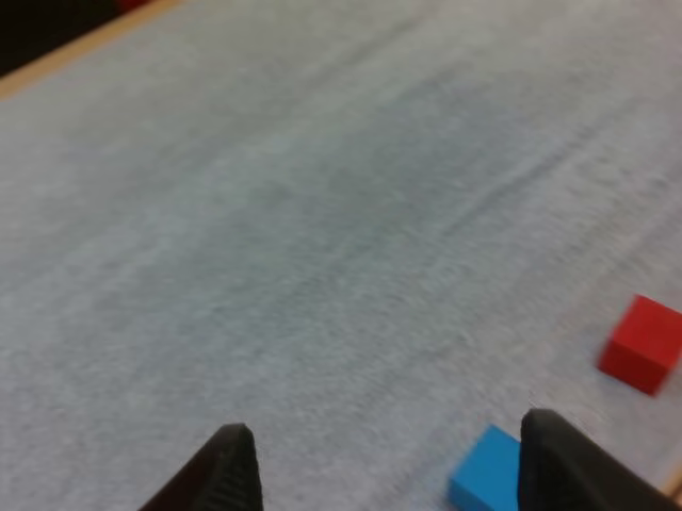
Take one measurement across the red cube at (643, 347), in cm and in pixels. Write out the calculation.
Real size ≈ 5.3 cm
Endpoints: (626, 382), (664, 306)
Size in pixels = √((664 − 626)² + (382 − 306)²) = 85 px
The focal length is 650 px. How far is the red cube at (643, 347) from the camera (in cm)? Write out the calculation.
Depth = focal length × real size ÷ size in pixels = 650 × 5.3 ÷ 85 = 40.5 cm
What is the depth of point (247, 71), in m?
0.65
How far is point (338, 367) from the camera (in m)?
0.44
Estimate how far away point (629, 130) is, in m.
0.55
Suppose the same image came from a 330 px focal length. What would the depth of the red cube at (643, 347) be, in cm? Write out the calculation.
Depth = focal length × real size ÷ size in pixels = 330 × 5.3 ÷ 85 = 20.6 cm
